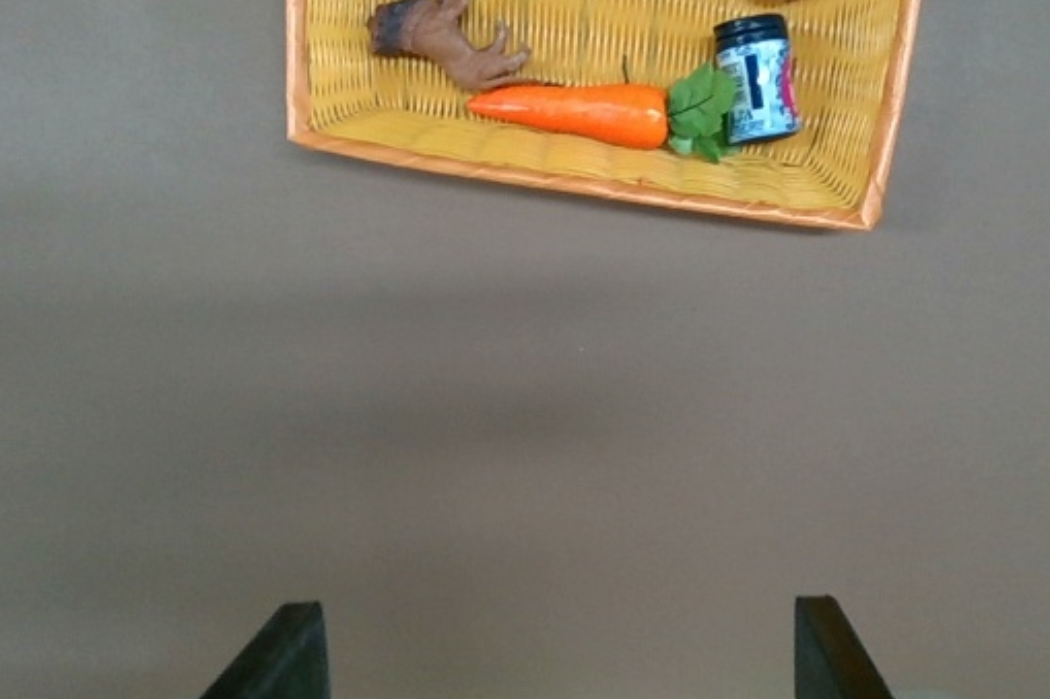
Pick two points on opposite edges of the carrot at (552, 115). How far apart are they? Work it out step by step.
Actual size: about 12.2 cm
Edge pixels: (485, 115), (667, 115)
Size in pixels = 667 - 485 = 182 px
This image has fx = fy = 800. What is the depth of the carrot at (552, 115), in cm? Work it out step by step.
Distance = focal length * actual size / size in pixels = 800 * 12.2 / 182 = 53.6 cm
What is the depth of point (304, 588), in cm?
63.6
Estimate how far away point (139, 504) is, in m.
0.631
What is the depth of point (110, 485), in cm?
62.9
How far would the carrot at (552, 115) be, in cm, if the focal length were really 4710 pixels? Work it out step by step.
Distance = focal length * actual size / size in pixels = 4710 * 12.2 / 182 = 315.7 cm
